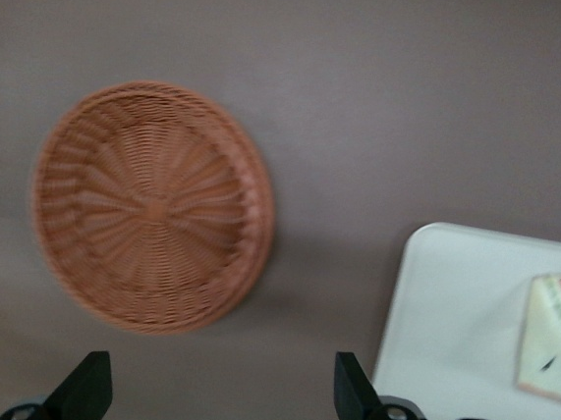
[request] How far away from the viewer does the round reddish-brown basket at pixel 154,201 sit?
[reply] Roughly 47.9 centimeters from the viewpoint.
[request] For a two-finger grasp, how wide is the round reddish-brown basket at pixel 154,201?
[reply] Close to 28.9 centimeters.
